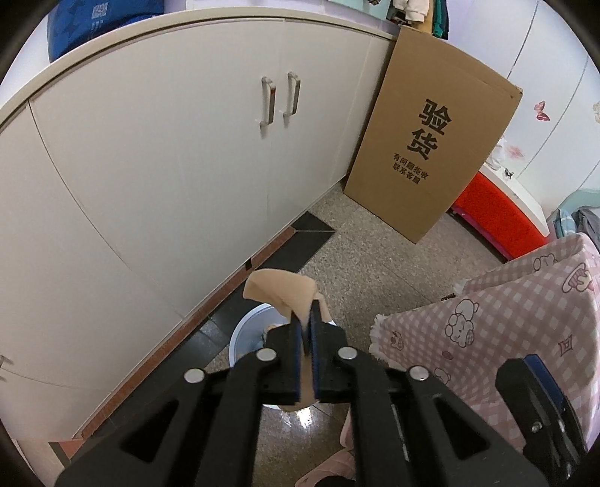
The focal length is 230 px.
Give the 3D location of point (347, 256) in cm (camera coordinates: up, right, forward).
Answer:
(-2.5, 18.2, 90.3)

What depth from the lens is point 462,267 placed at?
96.5cm

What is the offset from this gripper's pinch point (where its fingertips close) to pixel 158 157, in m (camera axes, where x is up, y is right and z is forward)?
(0.166, -0.203, 0.132)

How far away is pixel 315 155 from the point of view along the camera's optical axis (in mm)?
665

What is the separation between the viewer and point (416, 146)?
70.0 centimetres

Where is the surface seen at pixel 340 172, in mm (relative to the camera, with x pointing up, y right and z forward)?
(337, 167, 953)

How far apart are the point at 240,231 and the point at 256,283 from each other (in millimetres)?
501

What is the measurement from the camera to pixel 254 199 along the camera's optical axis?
0.56 meters

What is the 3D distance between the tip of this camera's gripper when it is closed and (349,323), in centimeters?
68.8

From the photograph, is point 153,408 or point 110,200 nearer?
point 153,408

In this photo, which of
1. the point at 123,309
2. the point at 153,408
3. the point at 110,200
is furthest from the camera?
the point at 123,309

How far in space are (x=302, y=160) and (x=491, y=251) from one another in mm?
1256

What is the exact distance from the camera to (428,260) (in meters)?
0.96

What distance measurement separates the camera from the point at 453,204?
42.14 inches

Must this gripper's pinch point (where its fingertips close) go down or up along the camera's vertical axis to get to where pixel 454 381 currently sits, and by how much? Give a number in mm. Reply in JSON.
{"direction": "down", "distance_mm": 205}

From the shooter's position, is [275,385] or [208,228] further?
[208,228]

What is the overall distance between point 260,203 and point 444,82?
0.69 metres

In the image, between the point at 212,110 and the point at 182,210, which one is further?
the point at 182,210

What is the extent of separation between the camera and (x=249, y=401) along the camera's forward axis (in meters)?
0.06

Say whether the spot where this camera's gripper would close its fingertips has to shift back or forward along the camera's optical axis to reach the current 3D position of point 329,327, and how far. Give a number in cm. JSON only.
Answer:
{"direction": "back", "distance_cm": 3.2}

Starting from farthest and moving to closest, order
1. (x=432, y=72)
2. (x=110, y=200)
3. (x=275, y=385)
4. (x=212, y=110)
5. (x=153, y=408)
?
(x=432, y=72)
(x=212, y=110)
(x=110, y=200)
(x=275, y=385)
(x=153, y=408)

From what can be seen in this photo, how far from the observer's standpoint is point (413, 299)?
0.84 meters

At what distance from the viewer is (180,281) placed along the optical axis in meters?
0.50

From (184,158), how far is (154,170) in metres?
0.05

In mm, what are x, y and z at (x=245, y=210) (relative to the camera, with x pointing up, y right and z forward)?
(98, -140, 559)

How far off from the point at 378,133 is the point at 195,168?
0.70 m

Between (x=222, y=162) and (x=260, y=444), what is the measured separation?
77.0 cm
